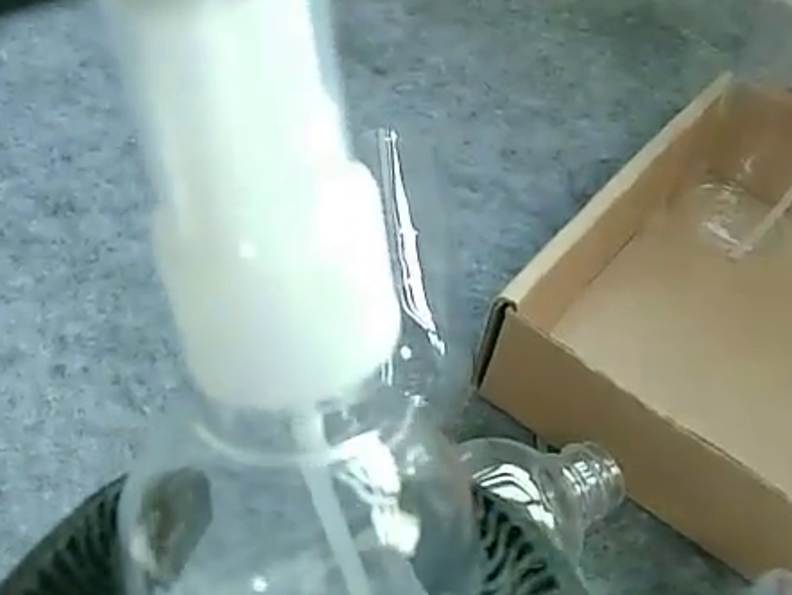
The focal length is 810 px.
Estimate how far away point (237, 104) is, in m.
0.079
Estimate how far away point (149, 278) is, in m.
0.269
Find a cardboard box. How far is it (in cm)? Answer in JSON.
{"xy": [730, 379], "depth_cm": 25.1}
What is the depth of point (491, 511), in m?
0.109
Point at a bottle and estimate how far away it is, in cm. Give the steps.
Location: (570, 490)
Edge pixels: (503, 438), (605, 517)
Size in pixels = sqrt((605 - 503)**2 + (517 - 438)**2) = 129 px
Real size ~ 3.4 cm
Distance = focal length * real size / size in pixels = 810 * 3.4 / 129 = 21.3 cm
